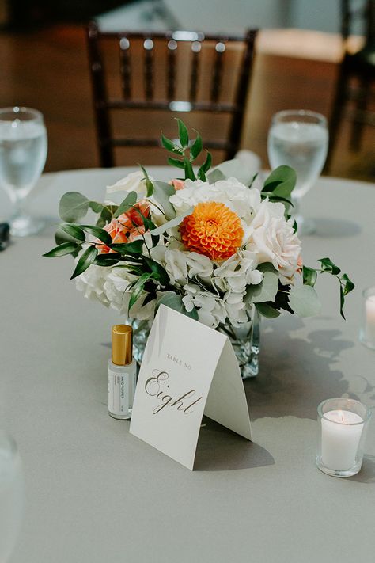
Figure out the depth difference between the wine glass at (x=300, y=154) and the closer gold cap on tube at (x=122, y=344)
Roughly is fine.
17 inches

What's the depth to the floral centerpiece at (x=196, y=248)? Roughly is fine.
45 inches

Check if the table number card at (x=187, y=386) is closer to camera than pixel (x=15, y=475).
no

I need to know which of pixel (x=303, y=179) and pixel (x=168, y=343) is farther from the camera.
pixel (x=303, y=179)

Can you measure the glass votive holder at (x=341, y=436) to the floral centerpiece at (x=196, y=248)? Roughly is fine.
8 inches

